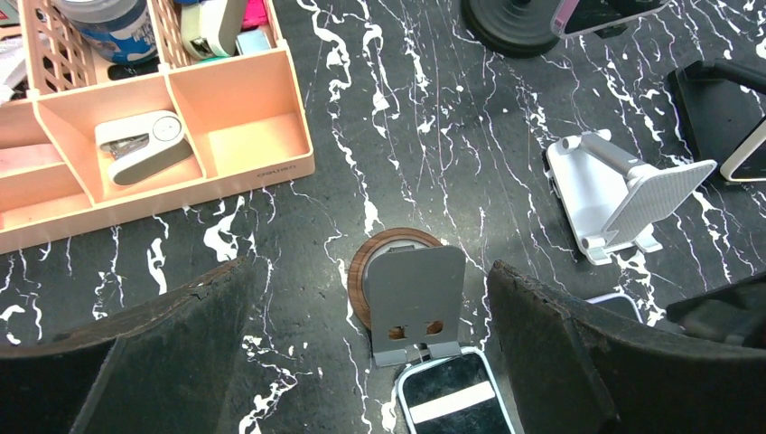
Would the white stapler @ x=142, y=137 be cut away before the middle if you cropped the photo bit by bit from its right side?
No.

Which side edge of the image is the white stapler not close to, right or left?
Right.

If the image were rotated by two quarter turns, would the round stand @ x=509, y=23 sit on the left or right?
Left.

